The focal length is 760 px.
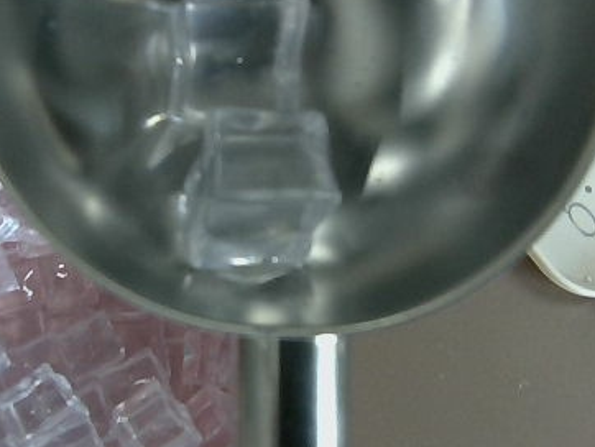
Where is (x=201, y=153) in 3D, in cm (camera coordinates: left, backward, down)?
(1.6, -12.8, -1.2)

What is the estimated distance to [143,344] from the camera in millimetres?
297

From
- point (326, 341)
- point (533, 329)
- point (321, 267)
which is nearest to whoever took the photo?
point (326, 341)

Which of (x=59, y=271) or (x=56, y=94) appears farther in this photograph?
(x=59, y=271)

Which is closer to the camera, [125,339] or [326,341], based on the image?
[326,341]

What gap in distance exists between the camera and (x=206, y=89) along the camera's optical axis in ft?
0.438

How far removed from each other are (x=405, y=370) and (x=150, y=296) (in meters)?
0.272

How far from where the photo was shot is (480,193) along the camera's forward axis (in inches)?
5.06

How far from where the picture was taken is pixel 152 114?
13.0cm

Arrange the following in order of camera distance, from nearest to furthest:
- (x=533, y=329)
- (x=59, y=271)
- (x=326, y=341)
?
1. (x=326, y=341)
2. (x=59, y=271)
3. (x=533, y=329)

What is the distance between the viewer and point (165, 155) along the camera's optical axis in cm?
12.8

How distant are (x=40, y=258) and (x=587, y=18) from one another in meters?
0.221

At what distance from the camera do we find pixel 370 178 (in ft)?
0.441

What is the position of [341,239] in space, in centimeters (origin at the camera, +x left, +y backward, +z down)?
(-0.7, -13.0, 0.3)

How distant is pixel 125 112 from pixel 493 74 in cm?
6.3

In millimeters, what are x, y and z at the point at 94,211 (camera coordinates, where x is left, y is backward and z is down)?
(32, -117, -2)

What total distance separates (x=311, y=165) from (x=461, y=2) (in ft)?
0.128

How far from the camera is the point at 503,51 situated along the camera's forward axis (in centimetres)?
13.2

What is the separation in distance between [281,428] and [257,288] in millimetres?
25

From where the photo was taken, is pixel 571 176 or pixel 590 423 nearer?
pixel 571 176

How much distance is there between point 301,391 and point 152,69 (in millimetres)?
63

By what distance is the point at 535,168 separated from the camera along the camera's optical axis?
0.414ft

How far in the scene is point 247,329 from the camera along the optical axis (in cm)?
10.4
